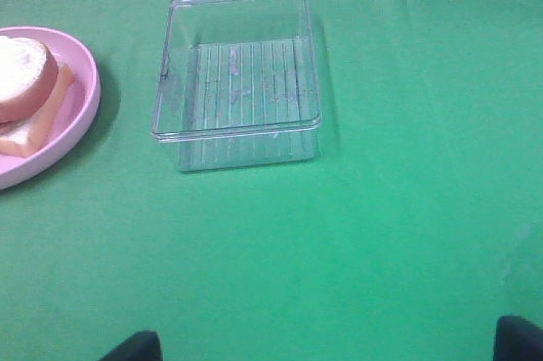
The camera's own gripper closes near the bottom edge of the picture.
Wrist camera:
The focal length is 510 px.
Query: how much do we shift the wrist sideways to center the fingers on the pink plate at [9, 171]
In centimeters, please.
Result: left: 23.9 cm
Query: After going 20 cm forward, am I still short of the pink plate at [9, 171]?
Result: yes
